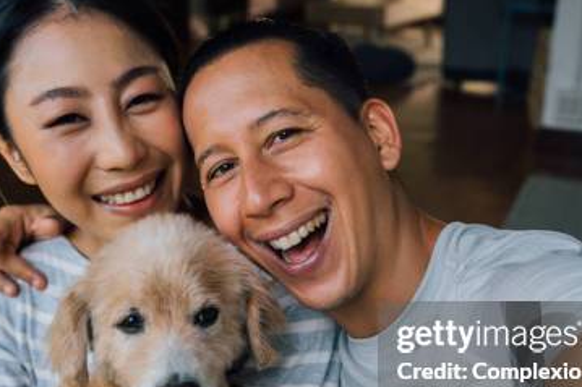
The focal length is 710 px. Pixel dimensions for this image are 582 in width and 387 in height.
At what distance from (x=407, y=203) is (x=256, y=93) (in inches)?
9.0

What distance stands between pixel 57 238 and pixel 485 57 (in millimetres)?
5699

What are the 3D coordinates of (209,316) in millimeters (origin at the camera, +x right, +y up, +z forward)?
(-97, -148, 842)

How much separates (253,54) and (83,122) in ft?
0.74

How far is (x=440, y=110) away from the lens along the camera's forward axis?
18.8 feet

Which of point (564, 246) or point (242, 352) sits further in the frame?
point (242, 352)

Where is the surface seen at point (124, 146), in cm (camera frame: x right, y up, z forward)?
(-20, 6, 85)

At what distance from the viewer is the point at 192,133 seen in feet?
2.74

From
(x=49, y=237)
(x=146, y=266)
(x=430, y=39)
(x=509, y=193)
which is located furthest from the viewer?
(x=430, y=39)

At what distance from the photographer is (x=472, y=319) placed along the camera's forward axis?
684mm

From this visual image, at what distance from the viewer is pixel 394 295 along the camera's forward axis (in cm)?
82

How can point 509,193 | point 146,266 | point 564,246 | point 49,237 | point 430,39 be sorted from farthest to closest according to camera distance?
point 430,39 > point 509,193 > point 49,237 > point 146,266 > point 564,246

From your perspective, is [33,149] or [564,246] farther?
[33,149]

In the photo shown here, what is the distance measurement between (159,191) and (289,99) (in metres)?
0.24

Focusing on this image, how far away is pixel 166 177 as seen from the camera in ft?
3.04

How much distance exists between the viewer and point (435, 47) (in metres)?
8.50

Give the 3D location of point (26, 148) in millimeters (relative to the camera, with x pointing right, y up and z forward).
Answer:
(-335, 57, 900)

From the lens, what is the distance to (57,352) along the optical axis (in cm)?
81

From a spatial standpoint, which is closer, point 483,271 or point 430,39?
point 483,271

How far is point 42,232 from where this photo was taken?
1.04 m

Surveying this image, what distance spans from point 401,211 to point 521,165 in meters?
3.85

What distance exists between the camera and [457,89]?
6.36m

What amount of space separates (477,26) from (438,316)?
5.79m
